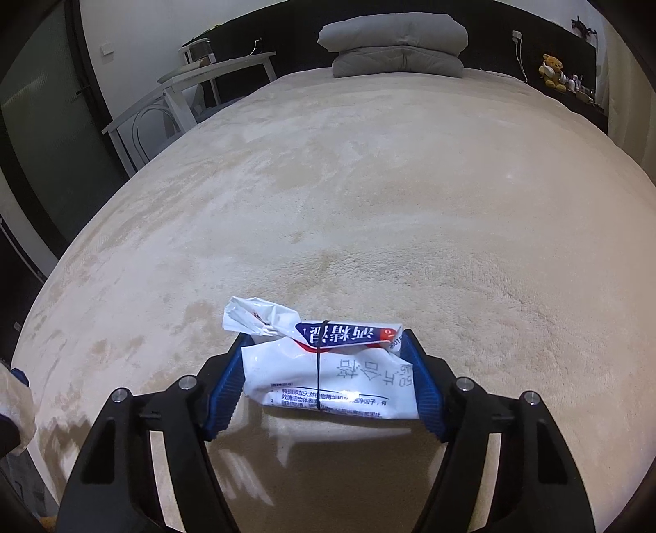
Is point (286, 421) less than 30 centimeters out from the lens? (Y/N) Y.
Is point (357, 354) nearer the camera than point (228, 282), or is it the reverse? Reply in plain English. Pretty sure it's point (357, 354).
Give an estimate of the distance between point (286, 421) and point (472, 313). Reply in plain English. Looks like 11.5 centimeters.
Judging from the image, how far is point (519, 365) from point (232, 310)? Reply in plain English. 14.7 centimeters or so.
Tell me which of point (472, 313) and point (519, 365) sits nearer to the lens. Reply in plain English. Looks like point (519, 365).
How far does point (434, 132) lie from the point of view of this shot? Reply in plain English. Approximately 27.7 centimeters.
